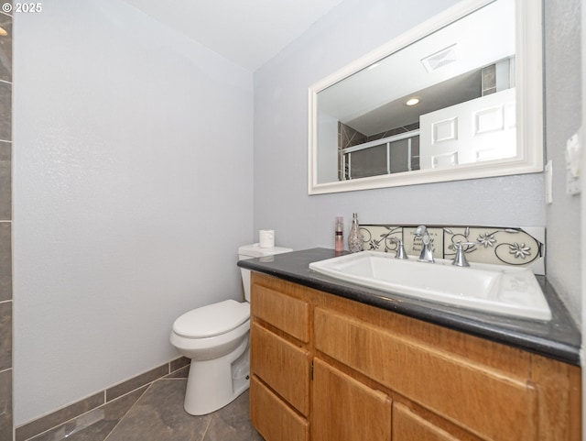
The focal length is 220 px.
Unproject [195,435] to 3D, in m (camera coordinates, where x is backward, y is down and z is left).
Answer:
(-1.08, 1.05, 0.48)

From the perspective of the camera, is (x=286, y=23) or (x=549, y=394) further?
(x=286, y=23)

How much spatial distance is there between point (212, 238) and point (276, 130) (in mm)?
989

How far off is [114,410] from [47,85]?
175 cm

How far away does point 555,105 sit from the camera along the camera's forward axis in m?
0.64

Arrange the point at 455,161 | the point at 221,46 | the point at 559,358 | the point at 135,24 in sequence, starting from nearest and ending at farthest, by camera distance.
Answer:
the point at 559,358
the point at 455,161
the point at 135,24
the point at 221,46

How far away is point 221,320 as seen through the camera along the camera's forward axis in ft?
4.23

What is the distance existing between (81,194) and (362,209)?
155 centimetres

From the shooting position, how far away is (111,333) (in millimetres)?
1288

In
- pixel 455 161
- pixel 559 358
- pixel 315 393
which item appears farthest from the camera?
pixel 455 161

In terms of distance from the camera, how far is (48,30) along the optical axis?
1119 millimetres

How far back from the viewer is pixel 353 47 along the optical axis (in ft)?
4.23

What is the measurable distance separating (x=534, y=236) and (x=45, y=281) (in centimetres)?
213

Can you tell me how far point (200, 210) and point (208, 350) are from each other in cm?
94

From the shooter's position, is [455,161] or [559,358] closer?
[559,358]

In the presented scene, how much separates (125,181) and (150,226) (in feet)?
0.99

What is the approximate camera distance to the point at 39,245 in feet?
3.60

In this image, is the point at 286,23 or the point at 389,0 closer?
the point at 389,0

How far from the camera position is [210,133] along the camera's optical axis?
171 cm

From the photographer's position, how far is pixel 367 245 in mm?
1229

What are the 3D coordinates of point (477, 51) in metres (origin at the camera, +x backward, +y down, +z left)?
(-0.91, -0.69, -0.75)

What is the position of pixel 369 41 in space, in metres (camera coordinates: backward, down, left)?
(-1.22, -0.98, -0.42)

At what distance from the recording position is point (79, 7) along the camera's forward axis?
1.20 metres
